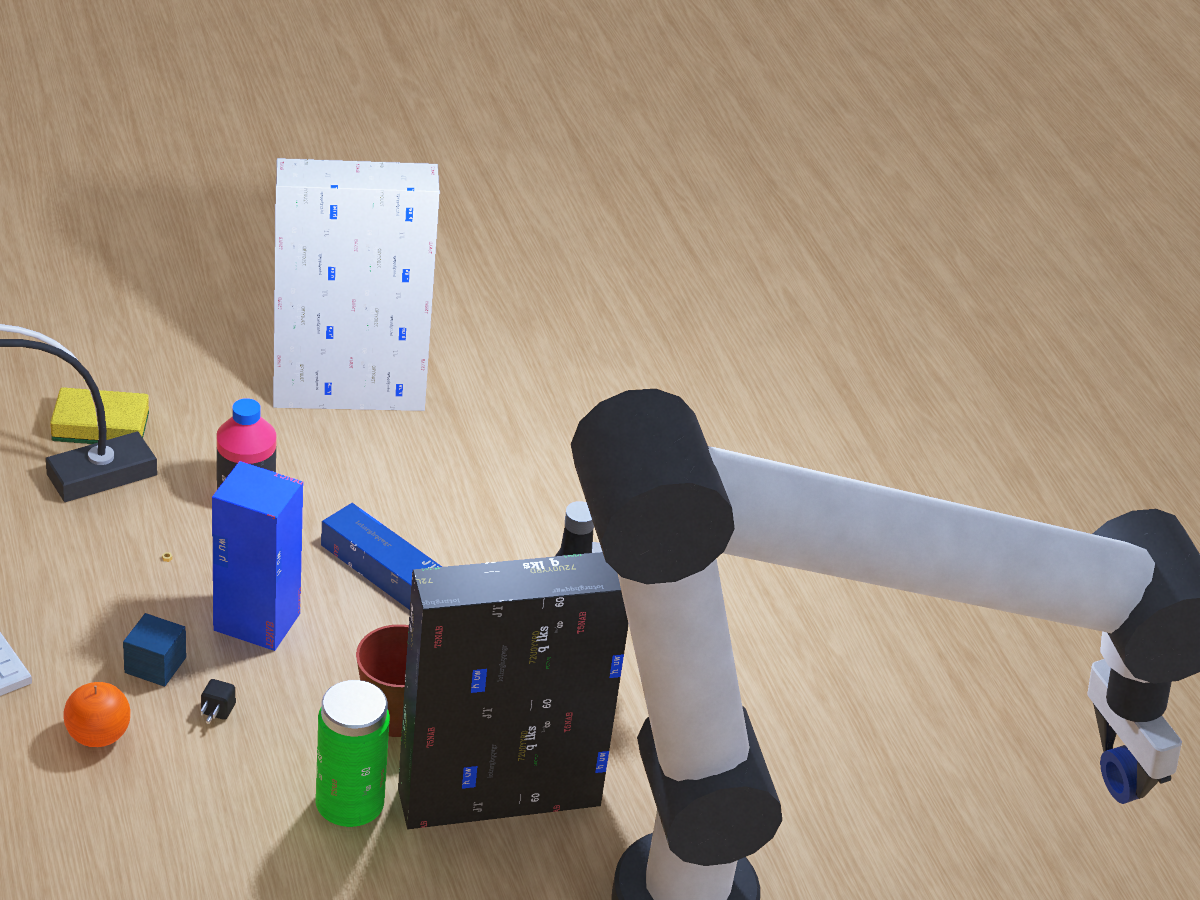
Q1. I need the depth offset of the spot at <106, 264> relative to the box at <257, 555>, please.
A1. 56 cm

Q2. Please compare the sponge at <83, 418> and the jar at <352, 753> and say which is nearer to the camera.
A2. The jar

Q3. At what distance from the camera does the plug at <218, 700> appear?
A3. 226 cm

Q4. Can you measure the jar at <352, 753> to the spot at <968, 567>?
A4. 61 cm

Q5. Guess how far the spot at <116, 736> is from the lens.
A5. 221 cm

